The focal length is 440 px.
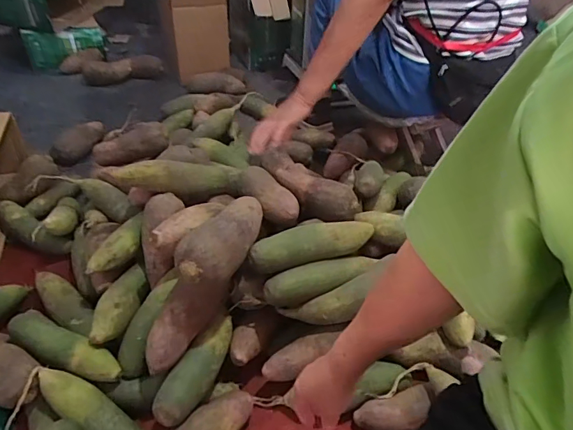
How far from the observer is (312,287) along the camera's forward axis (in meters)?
0.664

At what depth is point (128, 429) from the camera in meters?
0.593

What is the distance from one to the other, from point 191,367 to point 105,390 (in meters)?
0.139

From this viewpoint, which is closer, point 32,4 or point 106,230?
point 106,230

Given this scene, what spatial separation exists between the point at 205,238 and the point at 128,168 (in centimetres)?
25.0

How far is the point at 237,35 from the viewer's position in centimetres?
176.5

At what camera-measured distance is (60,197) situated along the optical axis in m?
1.010

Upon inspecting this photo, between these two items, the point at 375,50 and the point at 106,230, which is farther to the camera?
the point at 375,50

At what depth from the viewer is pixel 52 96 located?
157.5 centimetres

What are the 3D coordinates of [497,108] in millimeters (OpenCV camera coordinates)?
(112, -57, 233)

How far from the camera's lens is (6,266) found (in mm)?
905

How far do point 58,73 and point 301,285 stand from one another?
149.5cm

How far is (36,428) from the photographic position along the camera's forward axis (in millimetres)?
586

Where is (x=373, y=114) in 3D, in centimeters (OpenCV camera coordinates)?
(21.6, -24.9, 108.0)

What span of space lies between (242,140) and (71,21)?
40.57 inches

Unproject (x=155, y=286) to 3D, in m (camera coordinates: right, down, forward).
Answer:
(-0.214, 0.116, 0.714)

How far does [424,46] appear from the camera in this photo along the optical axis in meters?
0.897

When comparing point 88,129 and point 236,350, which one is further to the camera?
point 88,129

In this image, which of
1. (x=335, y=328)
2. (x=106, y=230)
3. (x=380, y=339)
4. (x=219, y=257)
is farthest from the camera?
(x=106, y=230)

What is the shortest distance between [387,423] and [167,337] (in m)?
0.336

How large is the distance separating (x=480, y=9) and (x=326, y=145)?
0.466m

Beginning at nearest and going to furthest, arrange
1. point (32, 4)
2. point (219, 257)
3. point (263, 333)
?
point (219, 257) < point (263, 333) < point (32, 4)

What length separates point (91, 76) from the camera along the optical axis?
1.555m
